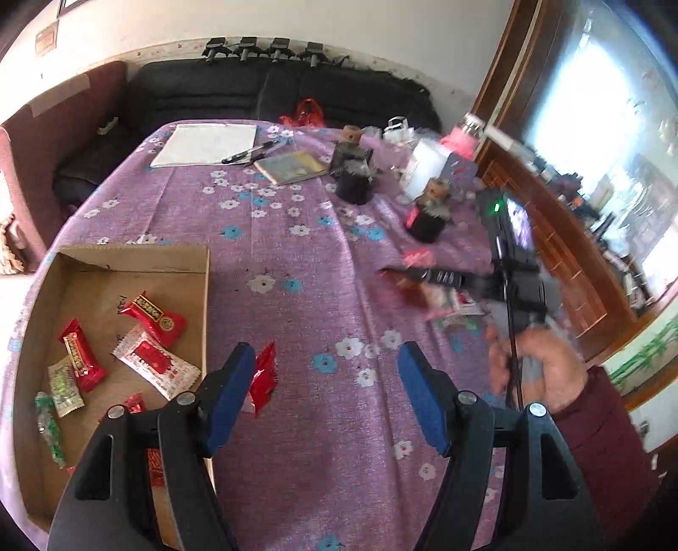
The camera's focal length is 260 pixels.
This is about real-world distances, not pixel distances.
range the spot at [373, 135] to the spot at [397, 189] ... 88.3 cm.
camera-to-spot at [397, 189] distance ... 46.2 cm.
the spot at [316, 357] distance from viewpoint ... 23.3 cm.
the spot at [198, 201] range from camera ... 32.7 cm.
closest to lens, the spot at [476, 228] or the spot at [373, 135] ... The spot at [476, 228].
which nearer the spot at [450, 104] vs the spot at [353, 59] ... The spot at [353, 59].
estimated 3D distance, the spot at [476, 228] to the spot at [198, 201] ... 49.1 cm.
